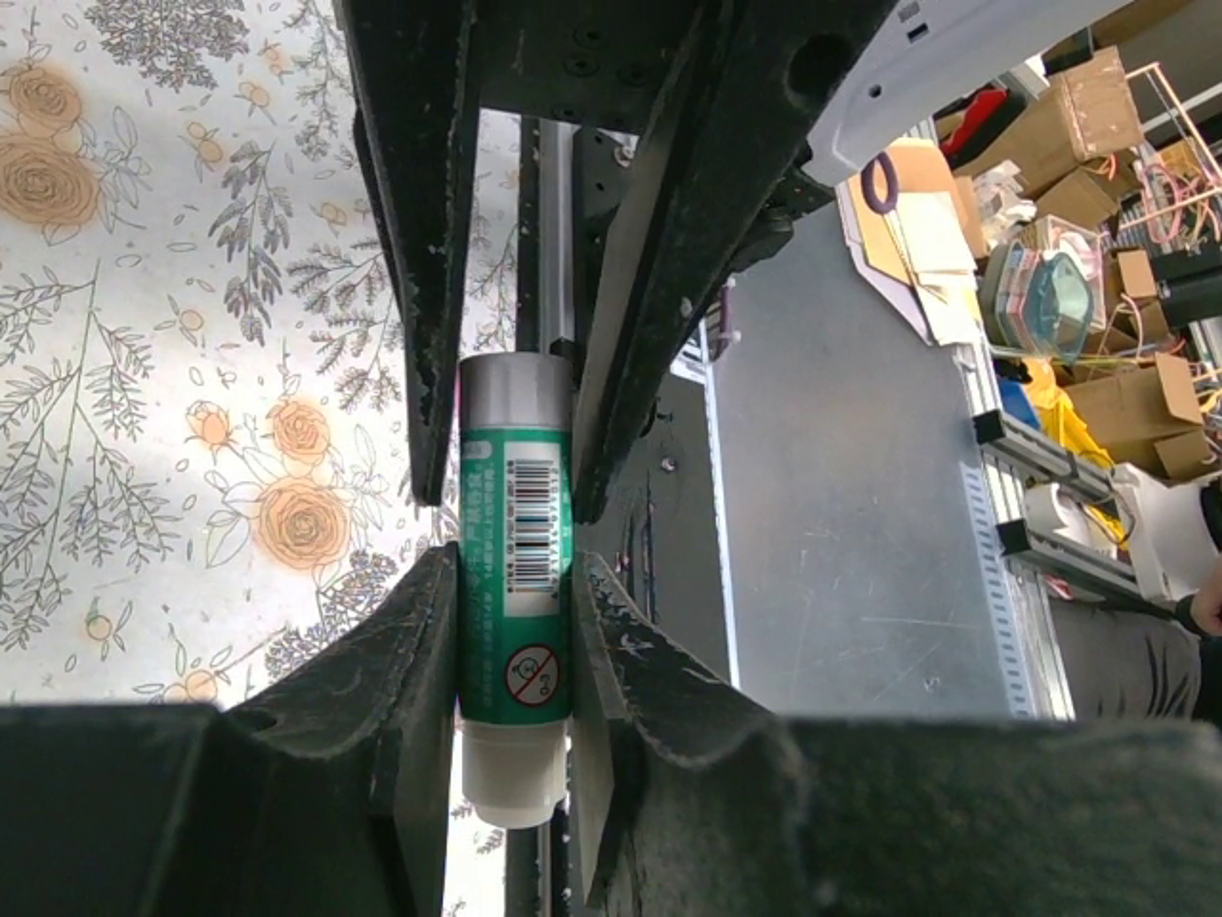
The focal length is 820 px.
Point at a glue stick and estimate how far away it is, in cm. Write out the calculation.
Position in the image: (514, 383)
Endpoints: (513, 828), (517, 354)
Apparent span = sqrt((517 - 513)^2 + (828 - 354)^2) = 474 px
Physical span: about 7.7 cm
Depth = focal length * physical span / apparent span = 820 * 7.7 / 474 = 13.3 cm
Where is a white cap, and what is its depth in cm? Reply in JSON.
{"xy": [514, 755], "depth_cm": 13.1}
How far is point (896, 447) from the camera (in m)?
0.68
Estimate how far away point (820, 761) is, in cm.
3.5
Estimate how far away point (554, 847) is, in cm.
37.4
